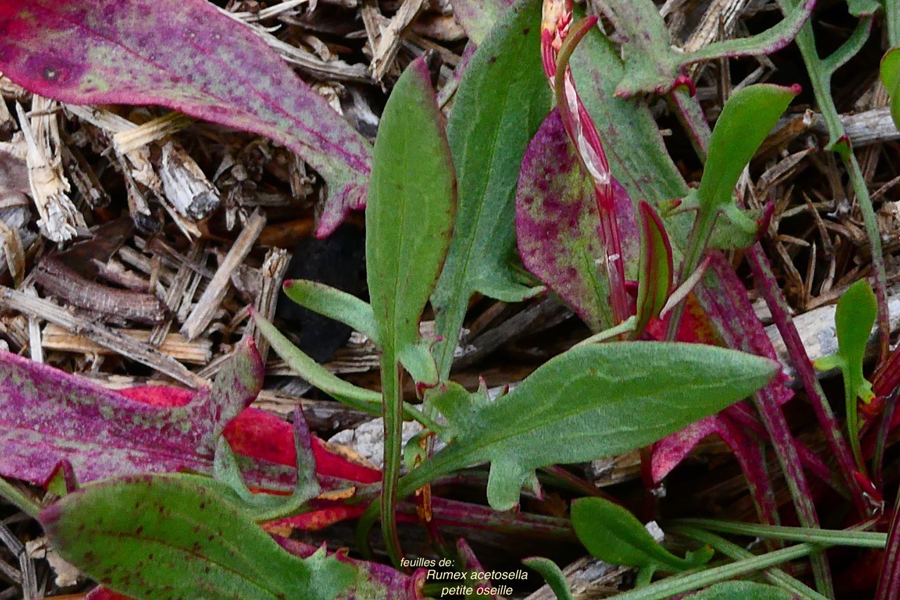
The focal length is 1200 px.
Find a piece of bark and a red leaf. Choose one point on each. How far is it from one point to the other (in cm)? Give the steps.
Piece of bark: at (141, 336), depth ≈ 14.7 cm
Red leaf: at (266, 438), depth ≈ 13.0 cm
Gap in the image plane ≈ 2.1 cm
Depth gap = 14.7 - 13.0 = 1.7 cm
Total distance = sqrt(gap in the image plane^2 + depth gap^2) = sqrt(2.1^2 + 1.7^2) = 2.7 cm
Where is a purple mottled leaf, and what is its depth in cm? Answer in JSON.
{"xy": [566, 224], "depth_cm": 12.2}
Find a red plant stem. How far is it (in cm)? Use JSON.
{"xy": [784, 324], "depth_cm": 12.8}
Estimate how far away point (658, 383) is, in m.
0.101
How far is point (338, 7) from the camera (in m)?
0.149
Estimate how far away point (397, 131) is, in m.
0.099
